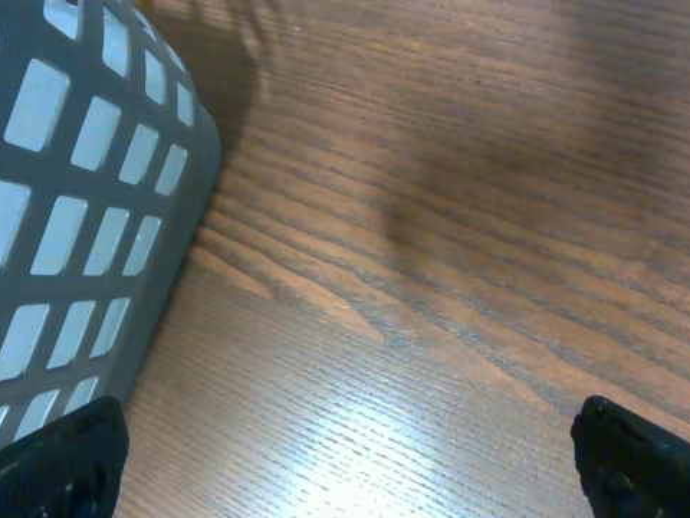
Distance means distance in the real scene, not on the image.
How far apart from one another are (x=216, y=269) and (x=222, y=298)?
0.015 metres

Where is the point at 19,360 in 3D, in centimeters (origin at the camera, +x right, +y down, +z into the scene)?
(-9.9, 3.1, 14.0)

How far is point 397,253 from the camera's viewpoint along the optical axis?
0.700 ft

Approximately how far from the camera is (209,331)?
0.757 feet

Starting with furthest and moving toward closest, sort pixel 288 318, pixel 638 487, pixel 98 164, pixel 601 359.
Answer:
pixel 288 318 > pixel 601 359 > pixel 98 164 > pixel 638 487

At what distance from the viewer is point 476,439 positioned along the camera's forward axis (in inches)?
7.81

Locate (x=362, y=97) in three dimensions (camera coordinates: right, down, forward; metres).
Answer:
(0.009, -0.078, 0.224)

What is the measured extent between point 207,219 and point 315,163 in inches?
2.44

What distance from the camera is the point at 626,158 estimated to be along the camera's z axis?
0.195m

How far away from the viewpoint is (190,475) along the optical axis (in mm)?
226

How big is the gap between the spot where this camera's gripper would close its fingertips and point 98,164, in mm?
108

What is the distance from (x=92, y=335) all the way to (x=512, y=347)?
168 mm

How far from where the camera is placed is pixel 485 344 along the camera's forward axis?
0.660ft

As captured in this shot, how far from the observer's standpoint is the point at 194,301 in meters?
0.234

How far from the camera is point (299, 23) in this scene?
0.773 feet

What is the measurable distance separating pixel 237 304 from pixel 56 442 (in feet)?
0.496

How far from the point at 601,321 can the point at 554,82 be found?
0.105 meters

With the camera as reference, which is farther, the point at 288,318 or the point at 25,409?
the point at 288,318

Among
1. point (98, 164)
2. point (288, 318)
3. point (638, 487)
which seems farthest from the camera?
point (288, 318)

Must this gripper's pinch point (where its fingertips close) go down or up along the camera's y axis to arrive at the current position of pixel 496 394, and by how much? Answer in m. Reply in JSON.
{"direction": "down", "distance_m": 0.024}

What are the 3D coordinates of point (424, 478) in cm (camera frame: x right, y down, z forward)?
(3.5, 9.5, 20.2)

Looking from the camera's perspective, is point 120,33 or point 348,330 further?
point 348,330

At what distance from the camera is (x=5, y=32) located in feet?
0.333

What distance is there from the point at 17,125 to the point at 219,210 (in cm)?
12.5

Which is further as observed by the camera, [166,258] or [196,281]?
[196,281]

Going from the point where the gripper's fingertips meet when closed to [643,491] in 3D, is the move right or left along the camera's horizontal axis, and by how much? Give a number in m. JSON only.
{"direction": "right", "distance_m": 0.046}

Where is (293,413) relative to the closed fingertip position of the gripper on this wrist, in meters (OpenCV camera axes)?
(-0.023, 0.038, 0.122)
